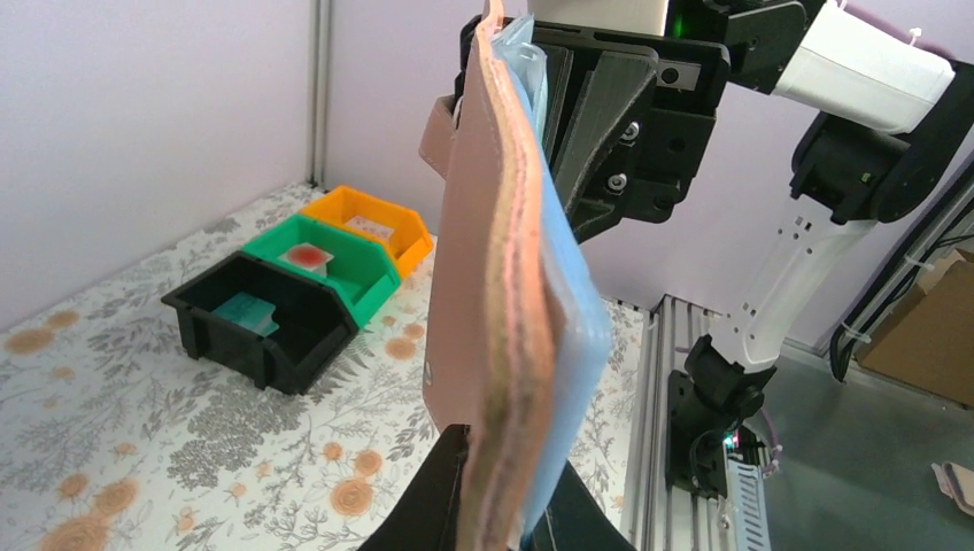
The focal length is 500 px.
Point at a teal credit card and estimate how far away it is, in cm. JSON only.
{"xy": [245, 310], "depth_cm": 62.4}
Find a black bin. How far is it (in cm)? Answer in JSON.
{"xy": [285, 358], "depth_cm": 52.5}
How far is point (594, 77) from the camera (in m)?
0.165
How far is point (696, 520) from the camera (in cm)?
54.6
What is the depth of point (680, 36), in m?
0.258
